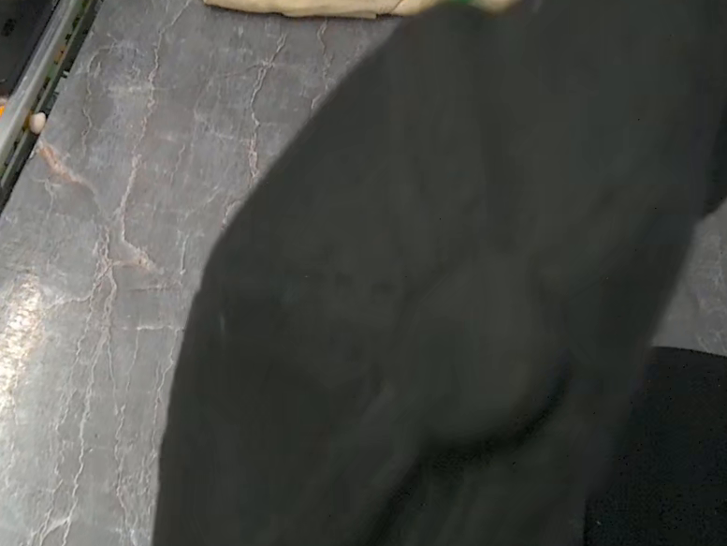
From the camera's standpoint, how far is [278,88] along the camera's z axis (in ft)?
1.412

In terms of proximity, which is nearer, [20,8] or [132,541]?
[132,541]

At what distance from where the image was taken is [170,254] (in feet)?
1.139

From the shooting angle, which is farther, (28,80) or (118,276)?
(28,80)

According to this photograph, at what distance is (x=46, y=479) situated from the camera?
0.885 ft

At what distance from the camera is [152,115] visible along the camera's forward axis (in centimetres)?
39.0

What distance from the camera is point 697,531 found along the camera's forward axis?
0.326 meters

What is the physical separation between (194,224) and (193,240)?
10mm

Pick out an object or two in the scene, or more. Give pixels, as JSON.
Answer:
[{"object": "cap", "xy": [458, 340]}]

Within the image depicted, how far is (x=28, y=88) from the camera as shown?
0.373 metres

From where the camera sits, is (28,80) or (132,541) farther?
(28,80)

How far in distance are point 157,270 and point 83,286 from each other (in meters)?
0.041

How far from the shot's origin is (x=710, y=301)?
0.445m

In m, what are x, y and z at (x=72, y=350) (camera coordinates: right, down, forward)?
(-0.151, 0.037, 0.304)

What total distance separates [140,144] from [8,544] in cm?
22.7

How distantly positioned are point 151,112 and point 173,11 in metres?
0.088

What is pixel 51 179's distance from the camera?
1.139 ft

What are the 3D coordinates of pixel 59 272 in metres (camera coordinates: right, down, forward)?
(-0.167, -0.001, 0.322)
